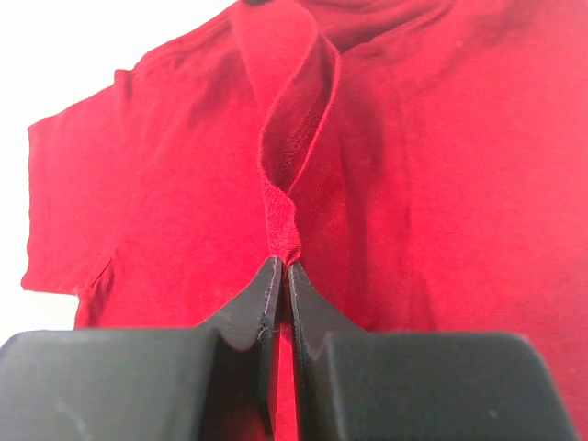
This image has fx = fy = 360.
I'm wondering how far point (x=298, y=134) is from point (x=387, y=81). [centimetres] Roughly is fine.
Approx. 9 cm.
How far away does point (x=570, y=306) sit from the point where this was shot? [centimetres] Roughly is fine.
Approx. 18 cm.
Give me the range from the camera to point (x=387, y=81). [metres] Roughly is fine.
Approx. 0.23 m.
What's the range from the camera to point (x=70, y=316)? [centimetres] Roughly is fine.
Approx. 33 cm.
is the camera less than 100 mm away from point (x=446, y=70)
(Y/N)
N.
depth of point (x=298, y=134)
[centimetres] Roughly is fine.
Approx. 18 cm.
